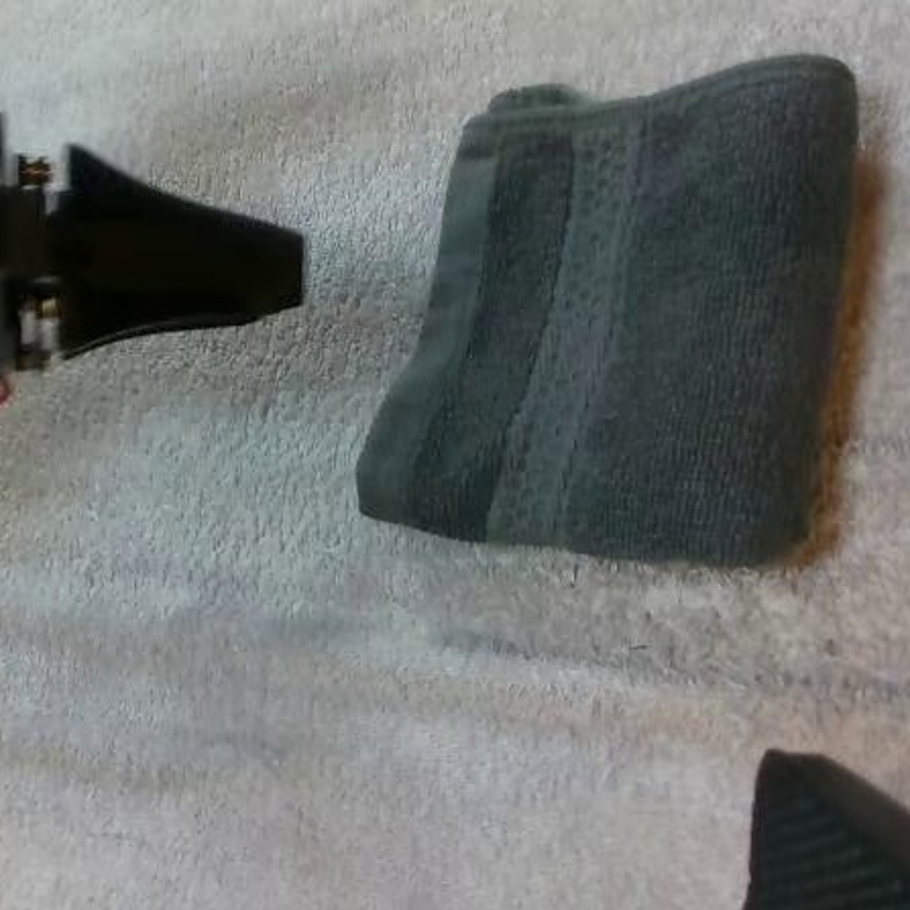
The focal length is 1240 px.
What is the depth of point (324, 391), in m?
0.45
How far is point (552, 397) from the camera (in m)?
0.38
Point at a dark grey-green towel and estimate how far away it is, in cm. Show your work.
Pixel: (611, 387)
Edge pixels: (576, 550), (635, 100)
Size in the image = sqrt((635 - 576)^2 + (550 - 100)^2) = 454 px
Actual size ≈ 14.1 cm
Distance = focal length * actual size / size in the image = 1240 * 14.1 / 454 = 38.5 cm
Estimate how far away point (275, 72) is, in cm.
49.9
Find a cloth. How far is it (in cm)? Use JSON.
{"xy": [275, 731], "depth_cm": 42.1}
